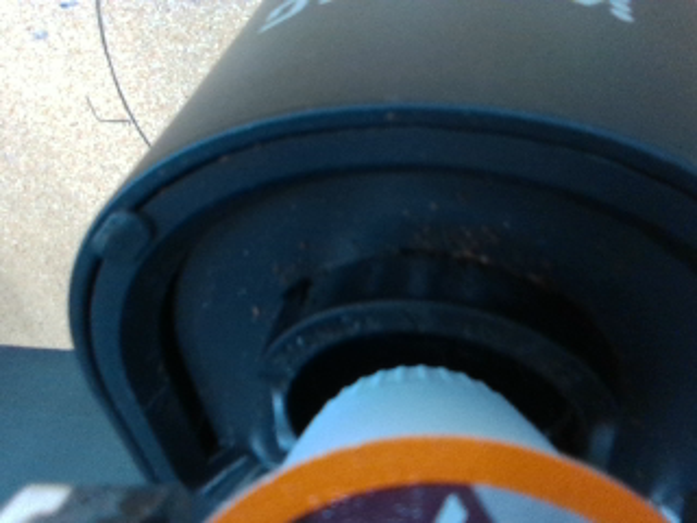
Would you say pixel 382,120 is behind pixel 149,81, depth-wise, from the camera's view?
no
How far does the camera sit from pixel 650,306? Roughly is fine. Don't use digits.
nine centimetres
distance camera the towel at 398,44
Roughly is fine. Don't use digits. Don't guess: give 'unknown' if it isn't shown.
unknown
